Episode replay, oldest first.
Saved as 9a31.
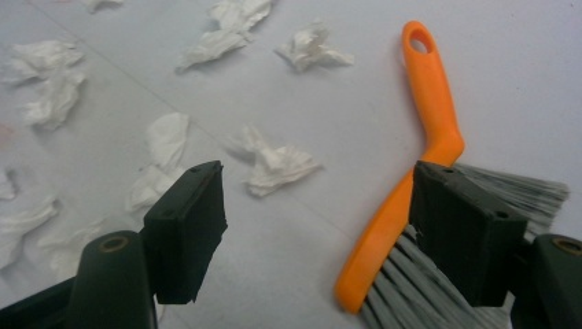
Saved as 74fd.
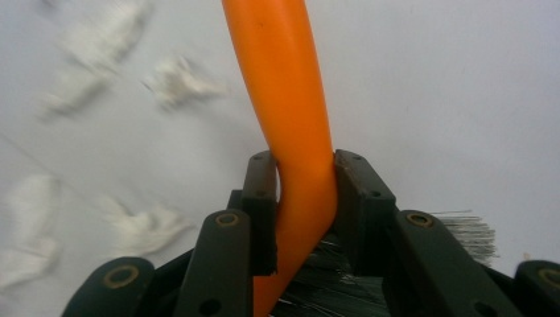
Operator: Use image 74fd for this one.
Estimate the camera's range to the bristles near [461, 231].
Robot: 6 in
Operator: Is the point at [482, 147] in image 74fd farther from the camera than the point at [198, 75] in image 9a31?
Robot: nope
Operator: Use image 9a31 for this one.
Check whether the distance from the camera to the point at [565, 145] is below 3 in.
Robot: nope
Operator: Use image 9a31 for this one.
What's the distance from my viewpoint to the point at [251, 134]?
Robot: 7 in
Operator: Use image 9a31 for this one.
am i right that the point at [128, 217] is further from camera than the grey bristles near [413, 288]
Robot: yep
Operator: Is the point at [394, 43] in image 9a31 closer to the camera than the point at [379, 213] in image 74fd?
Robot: nope
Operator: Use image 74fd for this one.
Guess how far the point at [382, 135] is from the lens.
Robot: 7 in
